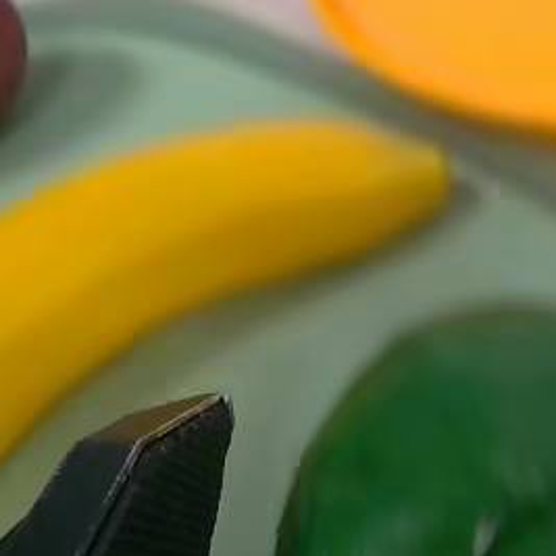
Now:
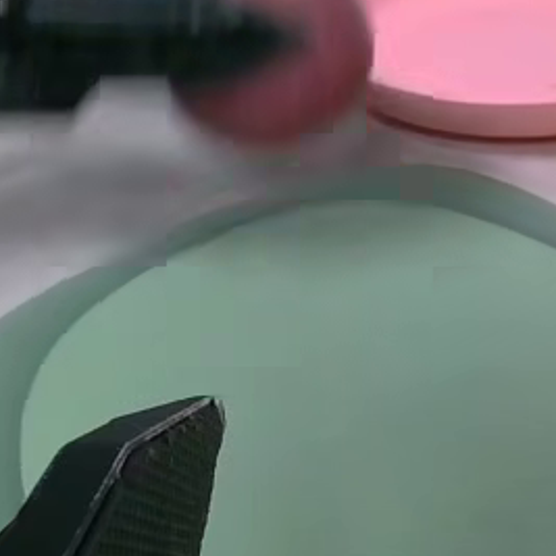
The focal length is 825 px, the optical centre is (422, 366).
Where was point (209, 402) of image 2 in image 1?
on the gripper
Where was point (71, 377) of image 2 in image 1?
out of view
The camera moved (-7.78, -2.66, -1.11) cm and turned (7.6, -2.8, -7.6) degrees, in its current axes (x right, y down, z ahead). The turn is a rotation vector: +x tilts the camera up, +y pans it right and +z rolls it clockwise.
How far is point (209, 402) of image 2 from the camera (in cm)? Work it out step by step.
Same point in image 1: it moves with the camera, so can't triangulate
Estimated depth ≈ 9.9 cm
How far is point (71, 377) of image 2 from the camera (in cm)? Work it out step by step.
Same point in image 1: out of view, so can't triangulate
Estimated depth ≈ 23.4 cm
